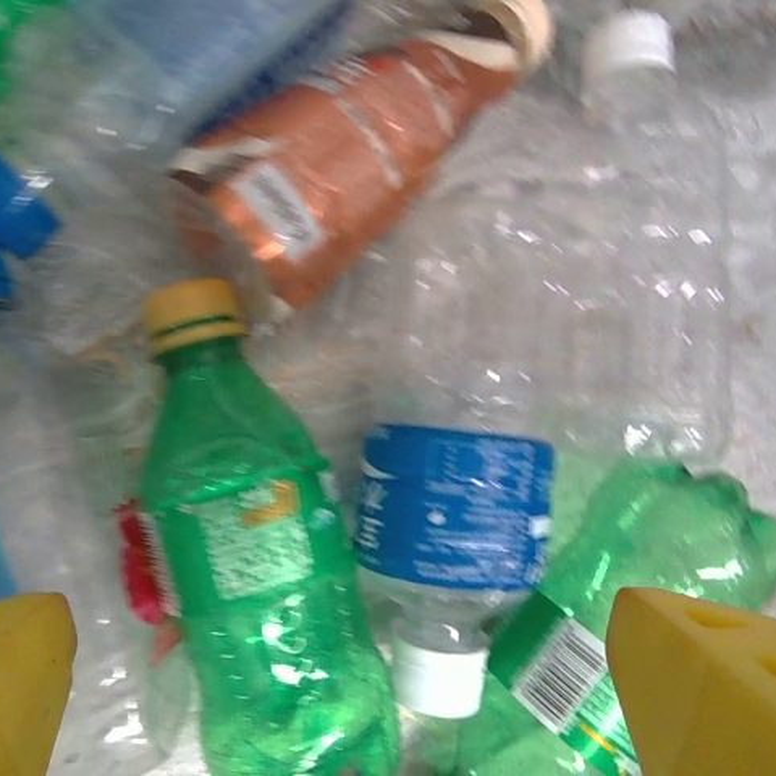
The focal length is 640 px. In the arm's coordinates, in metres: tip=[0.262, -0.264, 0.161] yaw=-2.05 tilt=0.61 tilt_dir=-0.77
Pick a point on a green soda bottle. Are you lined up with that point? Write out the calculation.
Green soda bottle: pixel (254, 565)
Going straight down, the gripper lands at: (278, 555)
Gap right in the picture ≈ -0.007 m
Gap up in the picture ≈ -0.002 m
Picture right, in the arm's axes = (cos(yaw), sin(yaw)) = (cos(-2.05), sin(-2.05)) = (-0.461, -0.887)
Picture up, in the arm's axes = (-sin(yaw), cos(yaw)) = (0.887, -0.461)
Move = gap right × picture right + gap up × picture up = -0.007 × (-0.461, -0.887) + (-0.002) × (0.887, -0.461) = (0.001, 0.007) m
New position = tip + move = (0.262, -0.264) + (0.001, 0.007) = (0.263, -0.257) m
Length of the move = √(0.001² + 0.007²) = 0.007 m
Lined up (within 0.02 m)? 0.007 < 0.02, so yes
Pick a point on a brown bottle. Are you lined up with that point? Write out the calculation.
Brown bottle: pixel (291, 189)
Going straight down, the gripper lands at: (278, 555)
Gap right in the picture ≈ 0.002 m
Gap up in the picture ≈ 0.102 m
Picture right, in the arm's axes = (cos(yaw), sin(yaw)) = (cos(-2.05), sin(-2.05)) = (-0.461, -0.887)
Picture up, in the arm's axes = (-sin(yaw), cos(yaw)) = (0.887, -0.461)
Move = gap right × picture right + gap up × picture up = 0.002 × (-0.461, -0.887) + 0.102 × (0.887, -0.461) = (0.090, -0.049) m
New position = tip + move = (0.262, -0.264) + (0.090, -0.049) = (0.352, -0.313) m
Length of the move = √(0.090² + (-0.049)²) = 0.102 m
Lined up (within 0.02 m)? 0.102 ≥ 0.02, so no
